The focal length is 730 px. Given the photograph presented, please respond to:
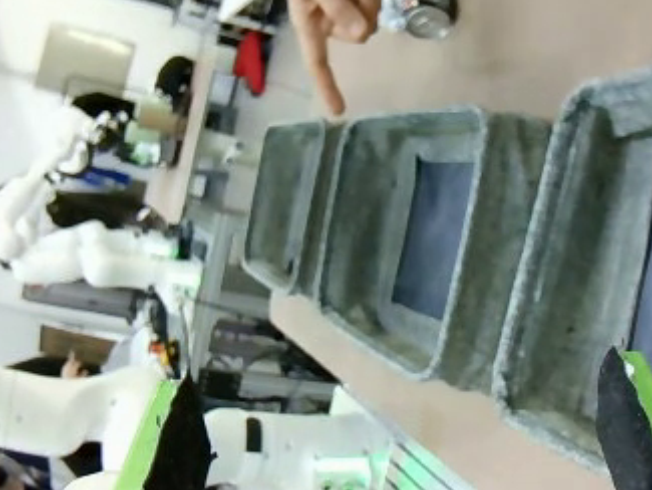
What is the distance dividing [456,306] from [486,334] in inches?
1.51

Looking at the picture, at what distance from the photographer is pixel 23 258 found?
2268 millimetres

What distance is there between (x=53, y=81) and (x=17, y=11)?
677mm

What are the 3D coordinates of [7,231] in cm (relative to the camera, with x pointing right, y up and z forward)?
(-103.9, 3.0, 223.2)

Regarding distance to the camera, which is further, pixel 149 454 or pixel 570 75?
pixel 570 75

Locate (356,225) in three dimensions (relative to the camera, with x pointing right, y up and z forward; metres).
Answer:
(0.033, 0.021, 0.802)

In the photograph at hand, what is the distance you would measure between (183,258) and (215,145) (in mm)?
433

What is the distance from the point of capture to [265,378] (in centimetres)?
263.3

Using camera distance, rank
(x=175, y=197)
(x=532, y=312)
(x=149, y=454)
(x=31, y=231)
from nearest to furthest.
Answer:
(x=149, y=454) < (x=532, y=312) < (x=31, y=231) < (x=175, y=197)

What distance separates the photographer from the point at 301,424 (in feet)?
3.585

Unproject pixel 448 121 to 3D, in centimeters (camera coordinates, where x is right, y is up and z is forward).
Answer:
(10.8, 10.9, 63.6)

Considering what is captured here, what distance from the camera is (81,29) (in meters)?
5.722

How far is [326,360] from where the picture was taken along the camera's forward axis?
0.955 meters

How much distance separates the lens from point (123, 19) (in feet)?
18.973

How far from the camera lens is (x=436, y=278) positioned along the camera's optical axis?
70.5 centimetres

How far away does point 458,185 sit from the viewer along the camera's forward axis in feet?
2.285

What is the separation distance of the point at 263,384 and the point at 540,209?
2.246 metres

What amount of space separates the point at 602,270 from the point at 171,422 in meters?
0.396

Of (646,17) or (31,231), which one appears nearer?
(646,17)

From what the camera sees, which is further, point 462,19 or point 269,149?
point 269,149

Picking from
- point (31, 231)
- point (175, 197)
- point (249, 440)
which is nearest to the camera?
point (249, 440)

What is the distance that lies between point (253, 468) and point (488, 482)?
542 millimetres

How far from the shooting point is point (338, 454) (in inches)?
42.10
